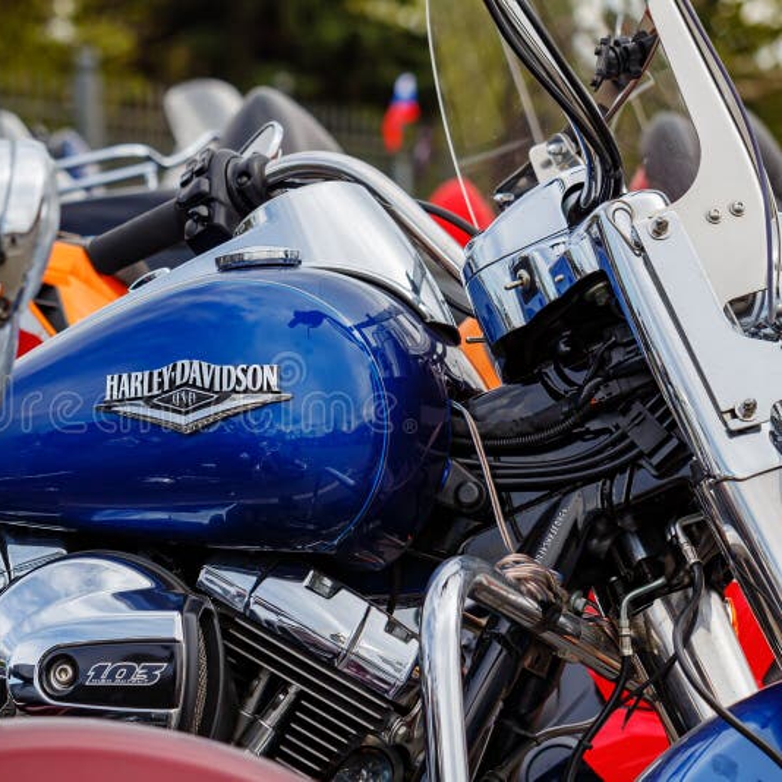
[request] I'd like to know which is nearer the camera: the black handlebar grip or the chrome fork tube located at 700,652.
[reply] the chrome fork tube
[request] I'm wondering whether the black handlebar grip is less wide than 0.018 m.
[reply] no
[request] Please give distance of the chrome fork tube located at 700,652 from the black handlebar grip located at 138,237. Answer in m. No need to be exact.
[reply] 0.7 m
